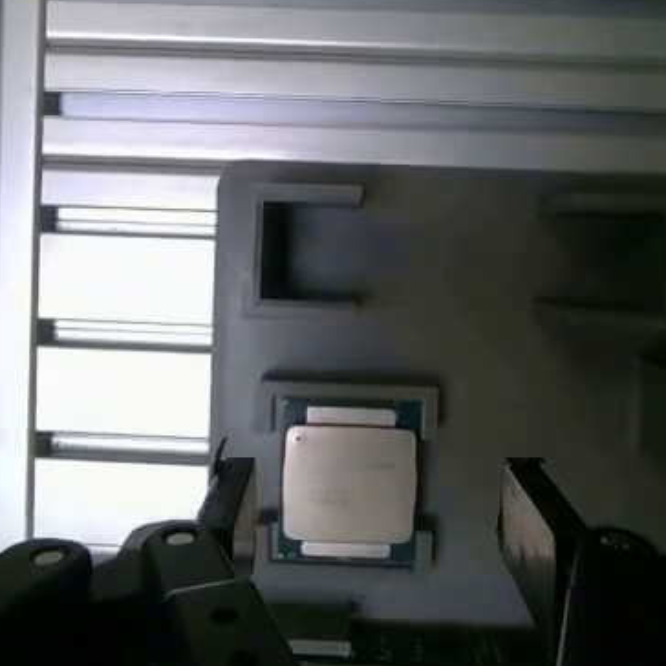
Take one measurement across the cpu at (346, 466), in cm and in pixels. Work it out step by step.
Actual span ≈ 5.6 cm
Edge pixels: (342, 562), (350, 390)
Span in pixels = √((350 − 342)² + (562 − 390)²) = 172 px
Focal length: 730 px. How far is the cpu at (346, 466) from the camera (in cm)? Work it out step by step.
Depth = focal length × actual span / span in pixels = 730 × 5.6 / 172 = 23.8 cm
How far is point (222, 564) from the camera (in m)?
0.100
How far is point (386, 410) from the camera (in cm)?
23.1
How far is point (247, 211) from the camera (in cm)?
20.5
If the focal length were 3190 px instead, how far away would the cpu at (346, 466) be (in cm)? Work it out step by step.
Depth = focal length × actual span / span in pixels = 3190 × 5.6 / 172 = 103.9 cm
